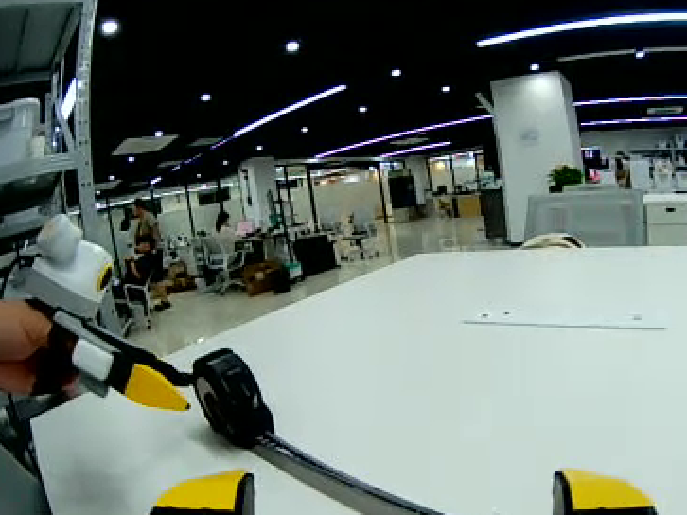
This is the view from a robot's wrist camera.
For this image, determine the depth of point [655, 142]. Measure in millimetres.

The camera is 4452 mm from point [655, 142].

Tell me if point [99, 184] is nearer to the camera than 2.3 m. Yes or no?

no

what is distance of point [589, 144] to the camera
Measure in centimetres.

Its depth is about 508.7 cm.

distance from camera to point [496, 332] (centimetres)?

It's roughly 51.3 cm from the lens.

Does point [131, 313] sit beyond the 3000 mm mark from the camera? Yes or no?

yes

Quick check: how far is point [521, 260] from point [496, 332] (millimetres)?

About 505 mm.

